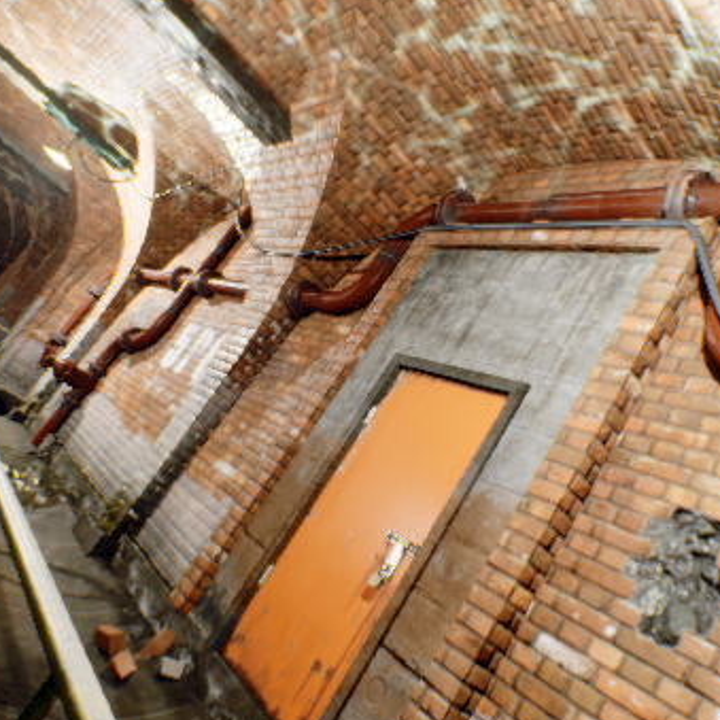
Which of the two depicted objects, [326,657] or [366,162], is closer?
[326,657]

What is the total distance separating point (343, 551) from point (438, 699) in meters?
1.22

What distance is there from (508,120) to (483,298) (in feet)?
4.65

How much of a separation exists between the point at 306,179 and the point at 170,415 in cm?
278

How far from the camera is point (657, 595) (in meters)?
2.78

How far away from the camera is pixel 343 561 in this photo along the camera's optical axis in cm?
401

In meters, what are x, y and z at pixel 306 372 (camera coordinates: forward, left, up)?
(5.70, 0.44, -0.09)

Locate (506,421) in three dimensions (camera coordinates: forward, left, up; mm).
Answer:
(3725, -808, -327)

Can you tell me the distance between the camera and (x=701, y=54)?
10.3 feet

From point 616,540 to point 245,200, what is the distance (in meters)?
7.71

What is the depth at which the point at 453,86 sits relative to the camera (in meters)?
4.87

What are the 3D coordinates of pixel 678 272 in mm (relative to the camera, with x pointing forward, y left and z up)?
(3449, -1651, 458)

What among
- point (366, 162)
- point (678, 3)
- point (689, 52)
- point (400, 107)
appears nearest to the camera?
point (678, 3)

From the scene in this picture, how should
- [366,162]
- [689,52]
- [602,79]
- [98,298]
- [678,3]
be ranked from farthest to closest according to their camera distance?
[98,298], [366,162], [602,79], [689,52], [678,3]

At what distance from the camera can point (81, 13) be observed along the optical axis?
7.56m

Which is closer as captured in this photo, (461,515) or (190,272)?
(461,515)

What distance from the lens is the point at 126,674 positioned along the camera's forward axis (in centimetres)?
394

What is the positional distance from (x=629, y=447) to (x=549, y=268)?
4.72ft

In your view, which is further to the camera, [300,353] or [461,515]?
[300,353]

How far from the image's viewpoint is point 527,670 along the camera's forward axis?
2969mm

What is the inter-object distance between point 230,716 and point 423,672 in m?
1.29

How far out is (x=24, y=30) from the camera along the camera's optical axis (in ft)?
28.0

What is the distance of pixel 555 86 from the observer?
4327mm
